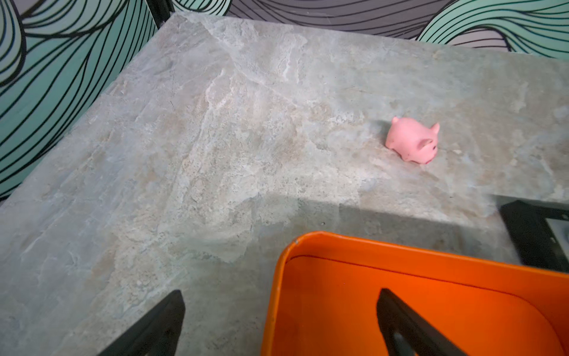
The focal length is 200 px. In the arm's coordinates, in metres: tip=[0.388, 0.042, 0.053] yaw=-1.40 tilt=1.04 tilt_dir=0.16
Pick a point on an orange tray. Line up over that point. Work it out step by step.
Orange tray: pixel (496, 307)
Where the gripper would land: (278, 305)
Gap right in the image ≈ 0.146 m
Gap up in the image ≈ -0.003 m
Image right, in the arm's axes = (cos(yaw), sin(yaw)) = (cos(-1.40), sin(-1.40)) = (0.170, -0.985)
Image up, in the arm's axes = (-sin(yaw), cos(yaw)) = (0.985, 0.170)
Move = gap right × image right + gap up × image up = 0.146 × (0.170, -0.985) + (-0.003) × (0.985, 0.170) = (0.022, -0.144) m
Goal = tip + move = (0.388, 0.042) + (0.022, -0.144) = (0.410, -0.102) m
Distance to move = √(0.022² + (-0.144)²) = 0.146 m
Lined up to begin with (within 0.02 m)? 0.146 ≥ 0.02, so no
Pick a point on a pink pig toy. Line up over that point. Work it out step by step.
Pink pig toy: pixel (413, 140)
Where the gripper would land: (278, 305)
Gap right in the image ≈ 0.121 m
Gap up in the image ≈ 0.116 m
Image right, in the arm's axes = (cos(yaw), sin(yaw)) = (cos(-1.40), sin(-1.40)) = (0.170, -0.985)
Image up, in the arm's axes = (-sin(yaw), cos(yaw)) = (0.985, 0.170)
Move = gap right × image right + gap up × image up = 0.121 × (0.170, -0.985) + 0.116 × (0.985, 0.170) = (0.135, -0.099) m
Goal = tip + move = (0.388, 0.042) + (0.135, -0.099) = (0.523, -0.057) m
Distance to move = √(0.135² + (-0.099)²) = 0.167 m
Lined up to begin with (within 0.02 m)? 0.167 ≥ 0.02, so no
